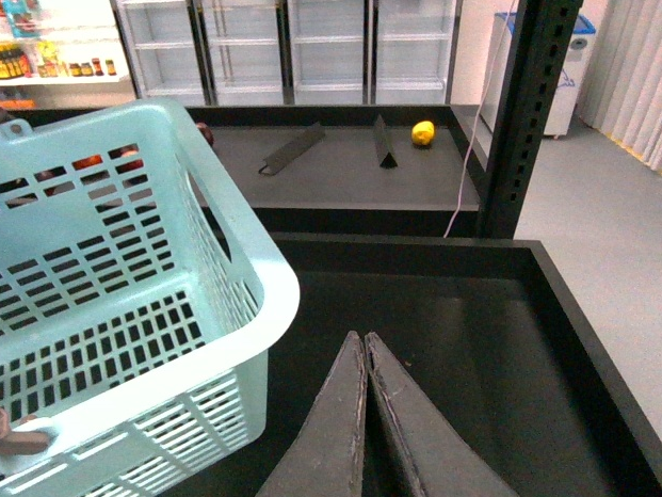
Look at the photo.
Operator: Judge whether the yellow fruit seen at <422, 131> lies more than 80 in away from the camera.
Robot: no
Operator: Camera-to-black perforated post seen at <526, 109> range? Report lengths in inches.
Robot: 25.1
Operator: Depth estimate for the spot at pixel <22, 290>, please. Report lengths in inches.
Robot: 15.6
Operator: Of the two, the dark worktop seen at <465, 342> and the spot at pixel <385, 398>, which one is farther back?
Robot: dark worktop seen at <465, 342>
Operator: Depth reading at the spot at pixel <161, 245>? Report lengths in inches.
Robot: 18.0
